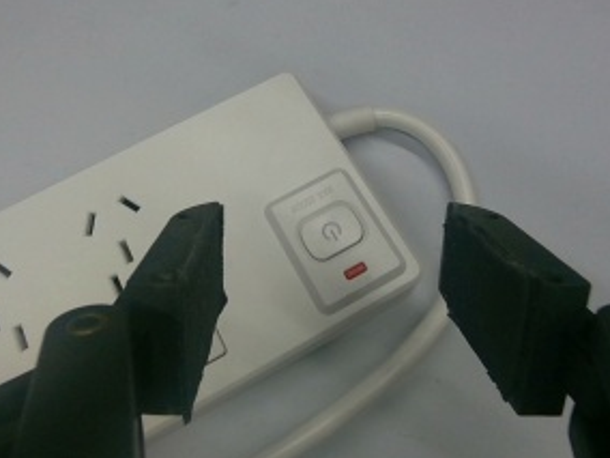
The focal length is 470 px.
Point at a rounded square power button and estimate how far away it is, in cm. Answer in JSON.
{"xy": [329, 233], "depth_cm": 13.9}
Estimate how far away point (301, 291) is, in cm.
13.6
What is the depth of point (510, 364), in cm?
7.6
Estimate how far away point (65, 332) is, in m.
0.065
